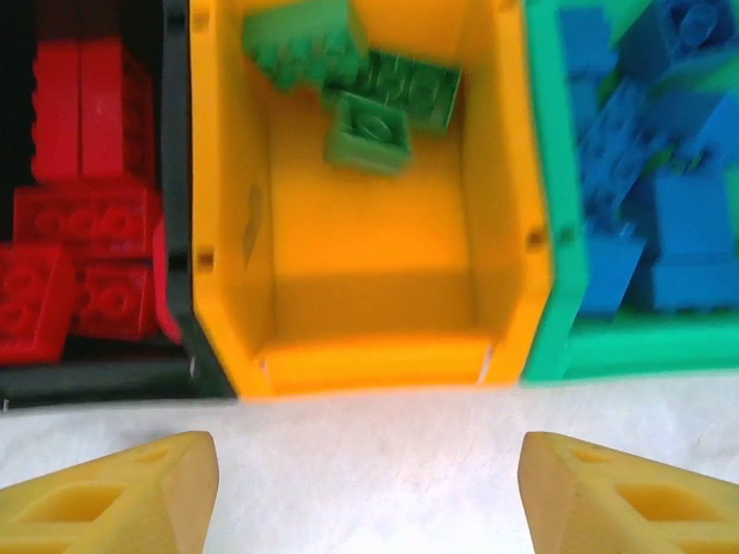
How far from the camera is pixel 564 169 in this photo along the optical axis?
16.1 centimetres

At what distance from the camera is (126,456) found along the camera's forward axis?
0.253 ft

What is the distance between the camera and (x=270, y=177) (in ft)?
0.778

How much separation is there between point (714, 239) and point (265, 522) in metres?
0.245

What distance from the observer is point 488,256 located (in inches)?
7.98

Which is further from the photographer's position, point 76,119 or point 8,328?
point 76,119

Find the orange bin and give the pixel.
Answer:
[371, 267]

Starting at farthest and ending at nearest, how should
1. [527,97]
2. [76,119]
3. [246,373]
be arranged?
[76,119] > [246,373] > [527,97]

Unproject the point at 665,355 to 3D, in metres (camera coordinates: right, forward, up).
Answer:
(0.123, 0.195, -0.033)

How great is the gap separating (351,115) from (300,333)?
4.23 inches

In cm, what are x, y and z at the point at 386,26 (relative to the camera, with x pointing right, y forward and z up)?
(0.8, 21.6, 11.5)

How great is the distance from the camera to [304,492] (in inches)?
9.09

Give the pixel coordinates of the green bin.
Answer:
(564, 293)

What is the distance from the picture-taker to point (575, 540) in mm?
70

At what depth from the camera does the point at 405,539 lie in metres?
0.228

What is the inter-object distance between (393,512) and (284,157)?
186 mm

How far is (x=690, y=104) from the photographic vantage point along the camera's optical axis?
19.6 cm

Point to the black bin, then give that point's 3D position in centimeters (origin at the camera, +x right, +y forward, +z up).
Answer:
(174, 147), at (-6.9, 16.6, 4.6)

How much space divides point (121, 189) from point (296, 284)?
0.309ft

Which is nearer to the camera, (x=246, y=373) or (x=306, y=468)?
(x=246, y=373)
